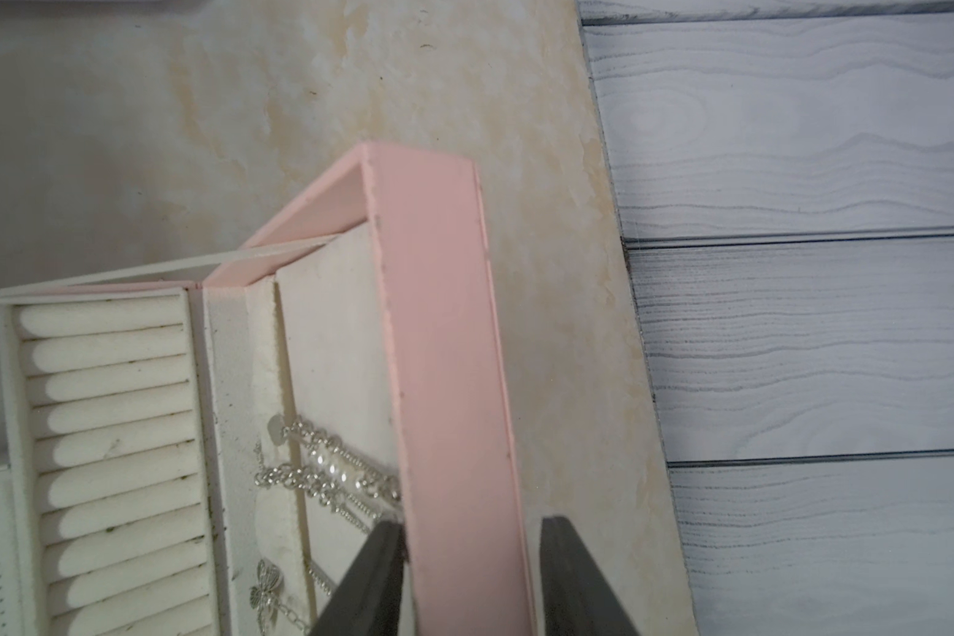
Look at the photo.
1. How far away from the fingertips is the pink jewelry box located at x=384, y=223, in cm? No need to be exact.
That's about 7 centimetres.
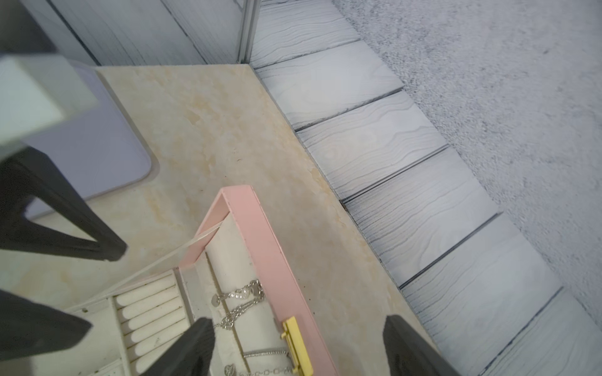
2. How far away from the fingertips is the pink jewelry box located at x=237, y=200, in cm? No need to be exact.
That's about 10 centimetres.
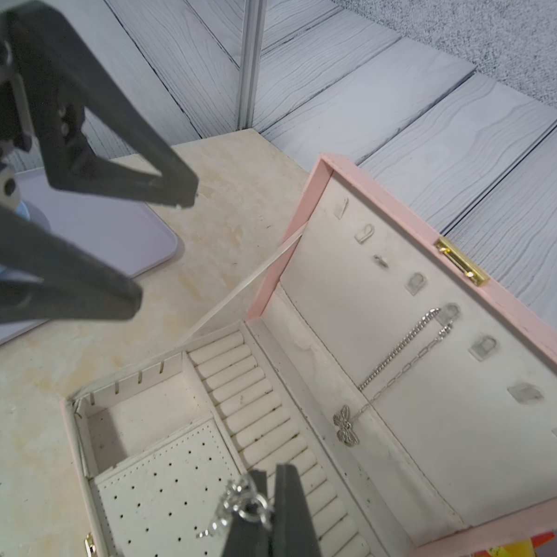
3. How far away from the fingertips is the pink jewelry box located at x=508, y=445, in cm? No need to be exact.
That's about 16 centimetres.
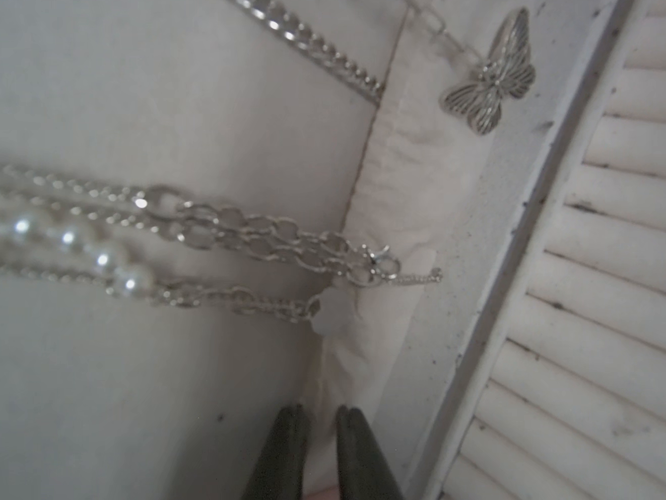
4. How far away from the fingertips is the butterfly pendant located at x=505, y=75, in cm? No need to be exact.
That's about 10 centimetres.
